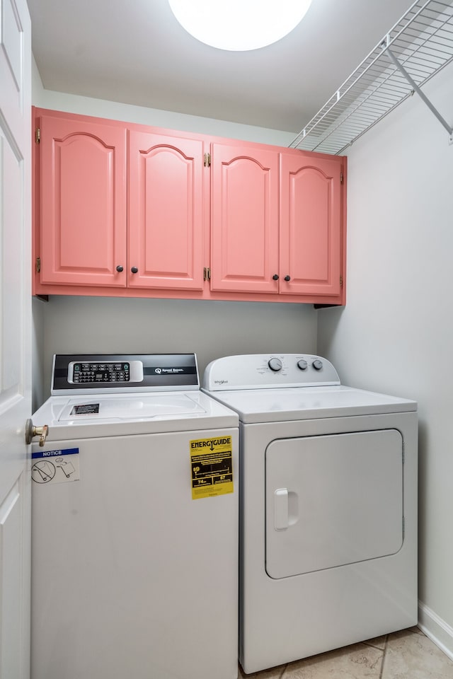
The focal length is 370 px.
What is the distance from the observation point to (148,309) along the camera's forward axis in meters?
2.21

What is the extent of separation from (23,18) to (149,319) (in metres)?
1.43

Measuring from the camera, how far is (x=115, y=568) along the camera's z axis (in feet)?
4.09

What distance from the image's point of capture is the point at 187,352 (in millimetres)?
2281

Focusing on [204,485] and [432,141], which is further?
[432,141]

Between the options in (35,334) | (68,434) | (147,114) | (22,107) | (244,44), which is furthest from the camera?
(147,114)

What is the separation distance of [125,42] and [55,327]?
1.41 m

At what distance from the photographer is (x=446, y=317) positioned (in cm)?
154

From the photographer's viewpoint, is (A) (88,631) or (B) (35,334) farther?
(B) (35,334)

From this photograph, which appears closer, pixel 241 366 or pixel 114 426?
pixel 114 426

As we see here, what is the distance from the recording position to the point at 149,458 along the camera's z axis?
1.28 meters

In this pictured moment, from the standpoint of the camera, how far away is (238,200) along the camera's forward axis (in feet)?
6.55

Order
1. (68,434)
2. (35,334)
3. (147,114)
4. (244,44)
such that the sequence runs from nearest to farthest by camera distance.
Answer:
(68,434), (244,44), (35,334), (147,114)

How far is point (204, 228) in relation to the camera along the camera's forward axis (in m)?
1.95

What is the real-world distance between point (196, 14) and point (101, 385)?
157cm

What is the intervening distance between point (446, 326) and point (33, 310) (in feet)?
6.05

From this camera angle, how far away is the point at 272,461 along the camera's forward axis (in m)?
1.42

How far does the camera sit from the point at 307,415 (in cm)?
147

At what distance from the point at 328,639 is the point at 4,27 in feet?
7.14

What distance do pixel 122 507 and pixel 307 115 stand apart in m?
2.32

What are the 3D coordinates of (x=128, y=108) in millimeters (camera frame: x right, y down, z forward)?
(-562, -1324, 2148)

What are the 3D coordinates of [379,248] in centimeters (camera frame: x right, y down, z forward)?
(79, -47, 193)

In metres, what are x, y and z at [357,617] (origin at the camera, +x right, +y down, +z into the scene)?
(0.54, 1.14, 1.54)
